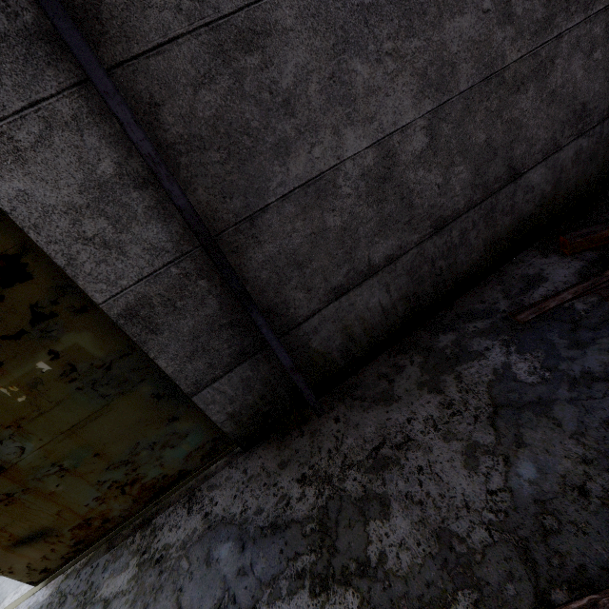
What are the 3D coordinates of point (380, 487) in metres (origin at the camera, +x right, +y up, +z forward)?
(0.73, -1.77, 2.94)

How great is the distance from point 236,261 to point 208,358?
1.08 m

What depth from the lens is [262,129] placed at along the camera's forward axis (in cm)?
264

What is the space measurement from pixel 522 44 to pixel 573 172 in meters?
2.11

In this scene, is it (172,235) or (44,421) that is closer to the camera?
(172,235)

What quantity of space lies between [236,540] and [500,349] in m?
3.55

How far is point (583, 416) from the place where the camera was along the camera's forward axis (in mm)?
2701

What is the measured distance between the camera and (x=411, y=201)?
11.5ft

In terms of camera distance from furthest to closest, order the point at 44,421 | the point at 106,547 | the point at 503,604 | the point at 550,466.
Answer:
the point at 106,547
the point at 44,421
the point at 550,466
the point at 503,604

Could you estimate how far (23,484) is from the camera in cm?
315

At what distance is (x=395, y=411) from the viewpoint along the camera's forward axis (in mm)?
3492

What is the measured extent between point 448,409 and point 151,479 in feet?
11.8

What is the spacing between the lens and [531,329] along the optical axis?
11.7ft

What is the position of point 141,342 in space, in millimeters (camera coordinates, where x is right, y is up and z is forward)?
(-1546, -356, 2885)

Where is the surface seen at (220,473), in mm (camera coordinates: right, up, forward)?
(-1060, -2126, 3832)

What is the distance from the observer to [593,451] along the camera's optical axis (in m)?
2.49

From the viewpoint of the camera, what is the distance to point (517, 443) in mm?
2748

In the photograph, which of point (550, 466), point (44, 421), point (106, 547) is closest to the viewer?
point (550, 466)

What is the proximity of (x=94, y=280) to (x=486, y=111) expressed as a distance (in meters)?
4.43

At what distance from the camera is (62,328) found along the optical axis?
278 centimetres

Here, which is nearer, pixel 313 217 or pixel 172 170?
pixel 172 170

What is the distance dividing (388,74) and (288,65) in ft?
3.33

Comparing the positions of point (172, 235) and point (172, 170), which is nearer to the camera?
point (172, 170)
